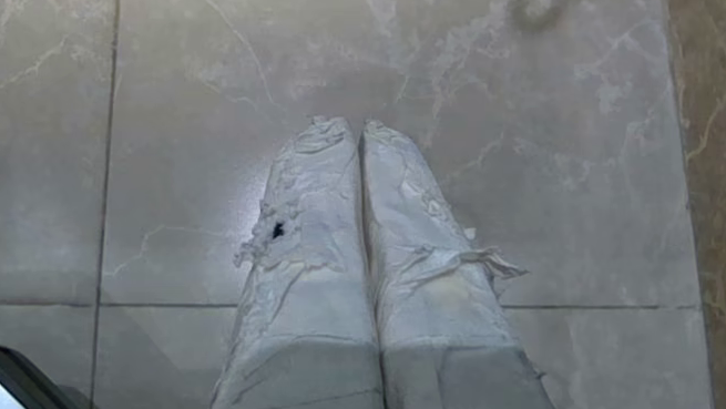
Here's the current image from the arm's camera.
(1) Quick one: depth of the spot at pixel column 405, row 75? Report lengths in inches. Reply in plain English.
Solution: In camera coordinates, the spot at pixel column 405, row 75 has a depth of 27.8 in.
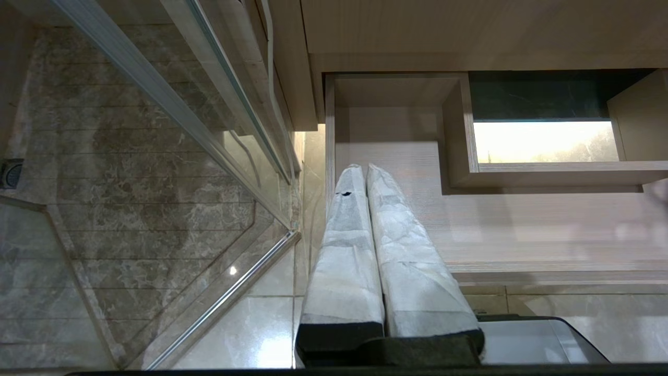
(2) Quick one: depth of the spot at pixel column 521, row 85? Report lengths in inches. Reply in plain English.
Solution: In camera coordinates, the spot at pixel column 521, row 85 has a depth of 31.7 in.
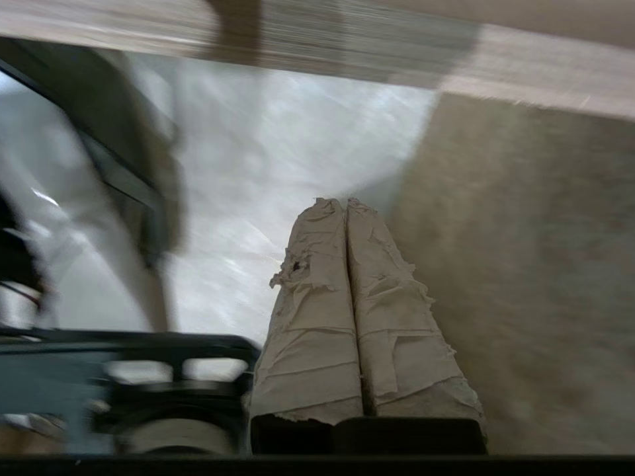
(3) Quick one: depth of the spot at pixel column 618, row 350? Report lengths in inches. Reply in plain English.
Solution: In camera coordinates, the spot at pixel column 618, row 350 has a depth of 14.8 in.
